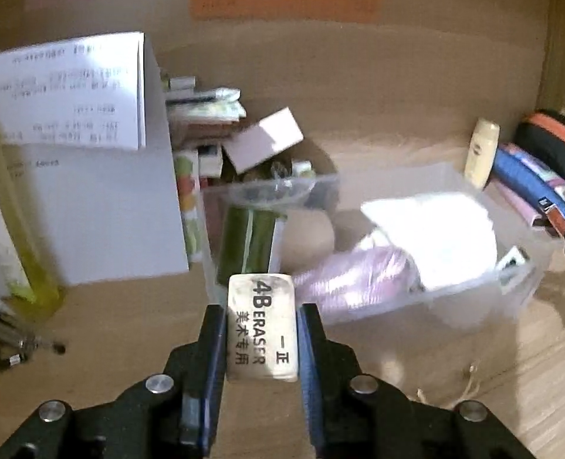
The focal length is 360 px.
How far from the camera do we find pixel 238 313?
121 millimetres

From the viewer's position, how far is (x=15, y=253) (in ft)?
0.726

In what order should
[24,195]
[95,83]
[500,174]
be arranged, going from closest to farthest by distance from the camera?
[95,83] < [24,195] < [500,174]

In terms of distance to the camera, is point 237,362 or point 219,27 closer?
point 237,362

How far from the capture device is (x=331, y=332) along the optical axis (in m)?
0.198

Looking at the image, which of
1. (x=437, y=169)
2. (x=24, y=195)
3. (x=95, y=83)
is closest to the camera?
(x=95, y=83)

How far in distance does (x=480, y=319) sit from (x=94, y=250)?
13.10 inches

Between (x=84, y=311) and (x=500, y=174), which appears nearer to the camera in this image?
(x=84, y=311)

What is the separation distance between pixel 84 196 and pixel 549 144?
1.819 ft

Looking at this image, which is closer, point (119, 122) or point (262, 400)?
point (119, 122)

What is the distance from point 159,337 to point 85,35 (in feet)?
0.987

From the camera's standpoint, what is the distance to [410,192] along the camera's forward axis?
0.359 m

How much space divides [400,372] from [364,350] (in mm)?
42

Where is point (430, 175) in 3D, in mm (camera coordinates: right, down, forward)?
(157, -56, 355)

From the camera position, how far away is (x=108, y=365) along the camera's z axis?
23.2 centimetres

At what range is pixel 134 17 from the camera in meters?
0.294

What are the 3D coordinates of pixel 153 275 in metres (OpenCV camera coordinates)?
(-0.119, 0.043, 0.317)

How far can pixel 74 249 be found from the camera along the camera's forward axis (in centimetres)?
28.2

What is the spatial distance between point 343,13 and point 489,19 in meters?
0.226

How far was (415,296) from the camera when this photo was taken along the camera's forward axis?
201mm

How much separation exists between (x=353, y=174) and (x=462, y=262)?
13.7 centimetres

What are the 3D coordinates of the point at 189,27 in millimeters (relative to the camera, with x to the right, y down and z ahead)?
(-92, -205, 317)

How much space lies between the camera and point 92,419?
2.66 inches
